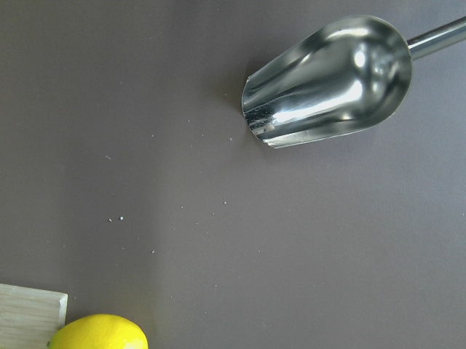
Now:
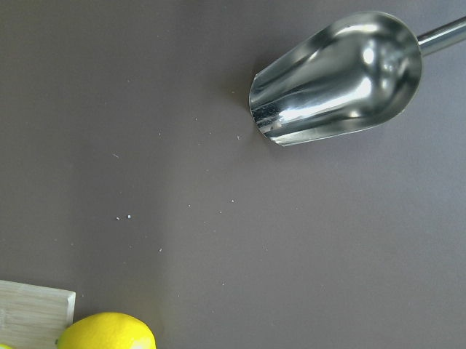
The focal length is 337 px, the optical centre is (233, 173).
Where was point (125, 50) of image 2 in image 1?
[118, 52]
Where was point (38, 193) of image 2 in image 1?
[30, 194]
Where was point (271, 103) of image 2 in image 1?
[264, 105]
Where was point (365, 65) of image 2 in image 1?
[356, 68]
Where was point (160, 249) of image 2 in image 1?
[153, 251]
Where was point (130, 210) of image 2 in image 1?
[123, 211]
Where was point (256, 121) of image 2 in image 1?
[249, 123]
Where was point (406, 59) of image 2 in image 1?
[396, 63]
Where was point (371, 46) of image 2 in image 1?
[362, 49]
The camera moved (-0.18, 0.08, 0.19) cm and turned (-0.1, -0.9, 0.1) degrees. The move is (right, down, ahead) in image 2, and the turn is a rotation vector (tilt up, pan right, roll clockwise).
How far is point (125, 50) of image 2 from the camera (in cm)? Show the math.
Match in image 1: (118, 52)
Lens distortion: small
Without the rotation = (118, 52) rotated by (0.1, 0.9, -0.1) degrees = (124, 52)
Disparity in y = 52 - 50 = 2 px, too small to triangulate
Depth ~ 31.5 cm
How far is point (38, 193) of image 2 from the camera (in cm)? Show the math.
Match in image 1: (30, 194)
Lens distortion: small
Without the rotation = (30, 194) rotated by (0.1, 0.9, -0.1) degrees = (37, 194)
Disparity in x = 37 - 38 = -1 px, too small to triangulate
Depth ~ 32.6 cm
